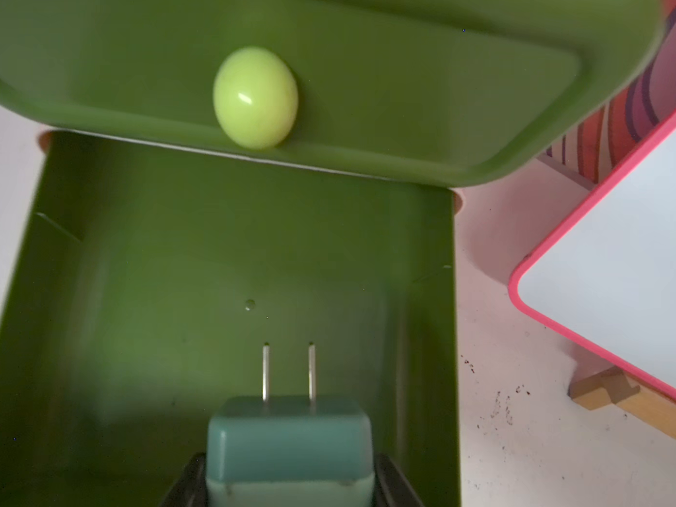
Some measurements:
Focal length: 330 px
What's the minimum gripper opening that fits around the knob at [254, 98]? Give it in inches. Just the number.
1.0
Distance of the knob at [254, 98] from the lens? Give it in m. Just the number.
0.088
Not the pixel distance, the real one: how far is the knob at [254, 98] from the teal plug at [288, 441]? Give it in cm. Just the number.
8.2
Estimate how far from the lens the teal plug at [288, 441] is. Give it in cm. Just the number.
7.3
